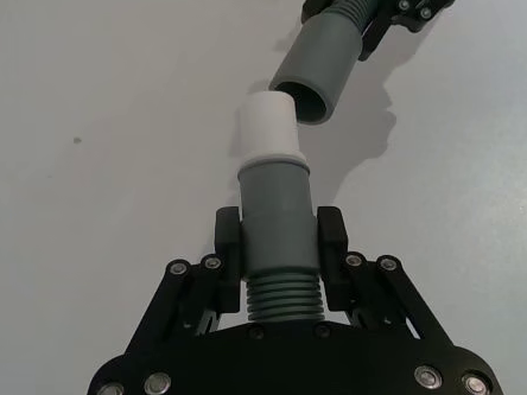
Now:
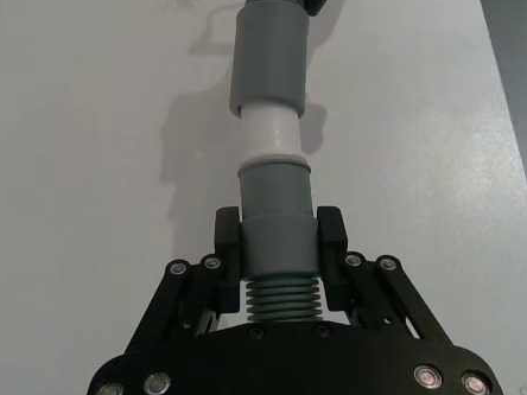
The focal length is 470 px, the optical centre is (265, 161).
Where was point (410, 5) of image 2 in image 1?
[492, 14]
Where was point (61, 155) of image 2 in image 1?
[144, 135]
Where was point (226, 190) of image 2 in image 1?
hidden
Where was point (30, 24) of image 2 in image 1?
[123, 14]
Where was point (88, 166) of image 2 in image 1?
[168, 146]
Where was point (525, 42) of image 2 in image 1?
out of view
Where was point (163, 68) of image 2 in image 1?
[244, 60]
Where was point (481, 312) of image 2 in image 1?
out of view
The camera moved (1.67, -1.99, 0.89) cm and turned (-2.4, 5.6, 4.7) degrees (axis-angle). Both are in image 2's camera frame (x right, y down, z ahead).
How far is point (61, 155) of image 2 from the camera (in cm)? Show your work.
In image 1: (144, 135)
Lens distortion: small
Corrected for the turn = (144, 135) rotated by (2.4, -5.6, -4.7) degrees = (91, 126)
Shift in x = 91 - 61 = 30 px
Pixels from centre = 91 - 265 = -174 px
Depth = (focal length × move right - pixels from centre × move ahead) / shift = (470 × 1.67 - (-174) × 0.89) / 30 = (784.9 - (-154.86)) / 30 = 939.76 / 30 = 31.3 cm
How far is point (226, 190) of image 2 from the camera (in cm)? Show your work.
In image 1: hidden, so can't triangulate
Estimated depth ≈ 28.7 cm
